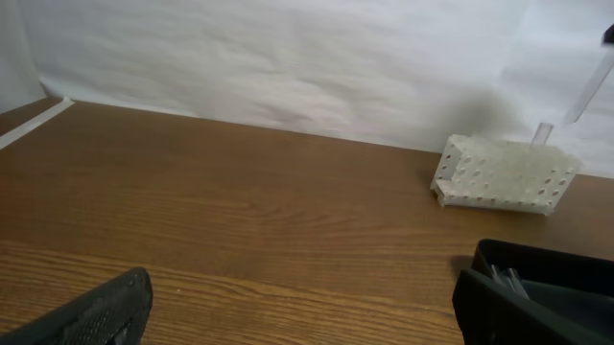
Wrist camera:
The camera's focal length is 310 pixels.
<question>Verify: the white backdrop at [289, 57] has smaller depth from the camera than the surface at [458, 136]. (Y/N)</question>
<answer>N</answer>
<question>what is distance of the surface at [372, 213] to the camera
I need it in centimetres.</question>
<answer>42.3 cm</answer>
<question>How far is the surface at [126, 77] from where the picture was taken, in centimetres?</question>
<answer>59.6 cm</answer>
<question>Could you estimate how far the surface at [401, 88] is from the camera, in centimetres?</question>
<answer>56.7 cm</answer>
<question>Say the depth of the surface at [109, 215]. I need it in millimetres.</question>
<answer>358 mm</answer>
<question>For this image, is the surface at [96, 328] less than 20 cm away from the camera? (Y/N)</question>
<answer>Y</answer>
